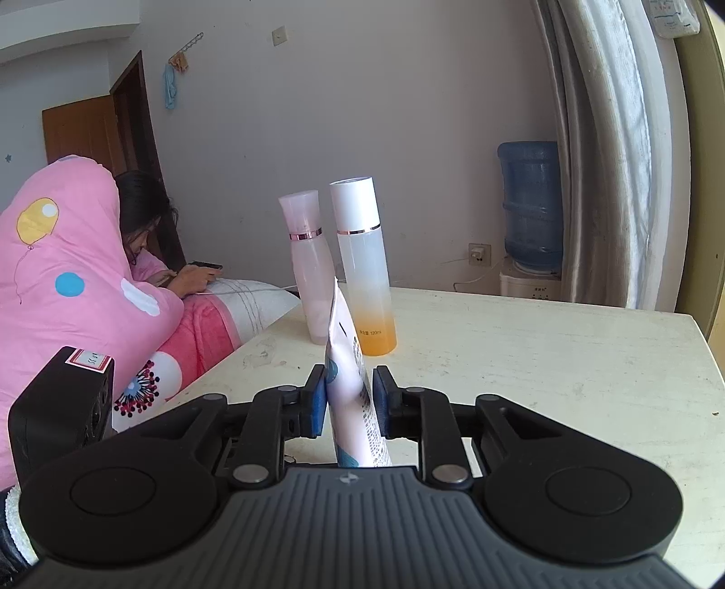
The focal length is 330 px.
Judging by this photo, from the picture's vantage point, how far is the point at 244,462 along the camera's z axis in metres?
0.060

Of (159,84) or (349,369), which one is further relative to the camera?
(159,84)

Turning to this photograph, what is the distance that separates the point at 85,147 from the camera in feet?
7.153

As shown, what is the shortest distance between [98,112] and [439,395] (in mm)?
3681

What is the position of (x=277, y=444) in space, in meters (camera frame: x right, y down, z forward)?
(-0.016, 0.032, 0.068)

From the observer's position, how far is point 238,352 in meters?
0.405

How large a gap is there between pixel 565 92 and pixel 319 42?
1.063m

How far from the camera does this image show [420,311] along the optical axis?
1.376 feet

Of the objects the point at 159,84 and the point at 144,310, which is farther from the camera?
the point at 159,84

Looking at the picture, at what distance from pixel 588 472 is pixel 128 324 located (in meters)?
0.625

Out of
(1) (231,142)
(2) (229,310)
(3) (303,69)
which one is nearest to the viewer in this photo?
(2) (229,310)

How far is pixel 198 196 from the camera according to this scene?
1985 millimetres

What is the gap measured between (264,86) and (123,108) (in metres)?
2.042

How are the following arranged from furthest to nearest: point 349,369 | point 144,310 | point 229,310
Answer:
1. point 229,310
2. point 144,310
3. point 349,369

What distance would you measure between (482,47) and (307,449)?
1.205m

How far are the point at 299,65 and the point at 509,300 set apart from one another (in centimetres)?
138.3

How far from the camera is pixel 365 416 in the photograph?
12.3 cm

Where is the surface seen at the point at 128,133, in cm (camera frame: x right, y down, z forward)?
(-203.2, -150.2, 232.5)

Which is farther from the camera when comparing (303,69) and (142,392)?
(303,69)

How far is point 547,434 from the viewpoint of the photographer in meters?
0.071

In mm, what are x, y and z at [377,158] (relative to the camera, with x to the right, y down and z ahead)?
(104, -551, 1256)

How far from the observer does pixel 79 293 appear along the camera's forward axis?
0.426m

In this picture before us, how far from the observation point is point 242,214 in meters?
1.825
